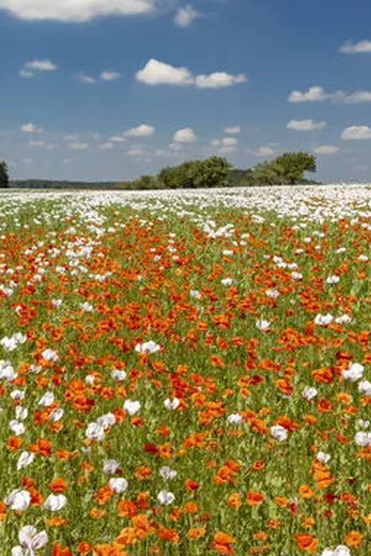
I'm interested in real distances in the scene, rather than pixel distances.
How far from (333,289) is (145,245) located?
3970mm

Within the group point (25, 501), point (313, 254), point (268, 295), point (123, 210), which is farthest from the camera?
point (123, 210)

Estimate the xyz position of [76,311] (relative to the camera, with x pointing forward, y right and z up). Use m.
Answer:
(8.68, -1.58, -0.49)

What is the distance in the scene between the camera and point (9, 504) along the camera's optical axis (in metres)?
3.06

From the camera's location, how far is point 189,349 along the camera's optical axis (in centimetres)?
717

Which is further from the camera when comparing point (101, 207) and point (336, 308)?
point (101, 207)

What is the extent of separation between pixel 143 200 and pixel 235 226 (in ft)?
45.0

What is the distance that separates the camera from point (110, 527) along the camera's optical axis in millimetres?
3723

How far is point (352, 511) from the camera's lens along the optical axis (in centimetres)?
376

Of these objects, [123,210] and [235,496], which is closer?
[235,496]

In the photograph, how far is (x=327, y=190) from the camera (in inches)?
1291

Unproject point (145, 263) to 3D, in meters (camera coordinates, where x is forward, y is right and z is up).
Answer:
(10.59, -0.71, 0.26)

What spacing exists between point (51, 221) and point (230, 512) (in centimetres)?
1731

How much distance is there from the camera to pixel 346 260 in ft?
40.1

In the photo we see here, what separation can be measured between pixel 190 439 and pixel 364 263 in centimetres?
881

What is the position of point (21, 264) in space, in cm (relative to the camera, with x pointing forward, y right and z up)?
(1111, -308, 25)

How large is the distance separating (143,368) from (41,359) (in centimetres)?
153

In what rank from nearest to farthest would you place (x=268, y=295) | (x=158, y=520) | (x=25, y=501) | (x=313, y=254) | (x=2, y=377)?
(x=25, y=501), (x=158, y=520), (x=2, y=377), (x=268, y=295), (x=313, y=254)

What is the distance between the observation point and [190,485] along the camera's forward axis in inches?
126

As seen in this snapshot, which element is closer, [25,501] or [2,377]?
[25,501]

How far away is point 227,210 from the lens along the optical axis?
21.0 meters

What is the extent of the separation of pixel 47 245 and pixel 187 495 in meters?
10.1

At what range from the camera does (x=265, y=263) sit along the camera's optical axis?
1191 centimetres
